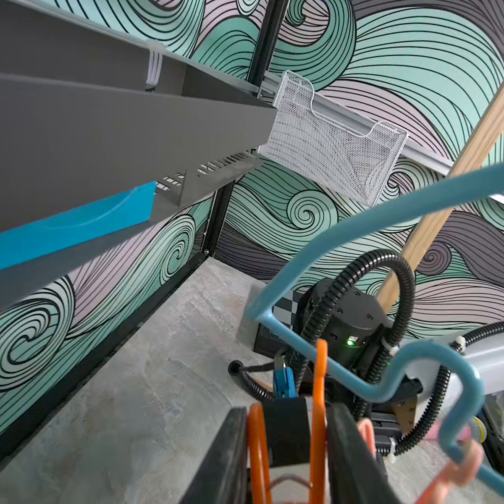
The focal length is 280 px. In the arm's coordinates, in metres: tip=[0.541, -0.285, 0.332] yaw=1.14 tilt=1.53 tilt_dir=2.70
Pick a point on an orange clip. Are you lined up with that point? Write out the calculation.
Orange clip: pixel (319, 415)
Where the gripper would land if lowered straight down: below the picture
Offset right in the picture ~ 0.010 m
Offset up in the picture ~ -0.001 m
Picture right, in the arm's axes = (cos(yaw), sin(yaw)) = (cos(1.14), sin(1.14)) = (0.418, 0.909)
Picture up, in the arm's axes = (-sin(yaw), cos(yaw)) = (-0.909, 0.418)
Move = offset right * picture right + offset up * picture up = 0.010 * (0.418, 0.909) + (-0.001) * (-0.909, 0.418) = (0.005, 0.009) m
Target = tip + move = (0.541, -0.285) + (0.005, 0.009) = (0.546, -0.276) m
Length of the move = sqrt(0.005**2 + 0.009**2) = 0.010 m
Lined up (within 0.02 m)? 0.010 < 0.02, so yes
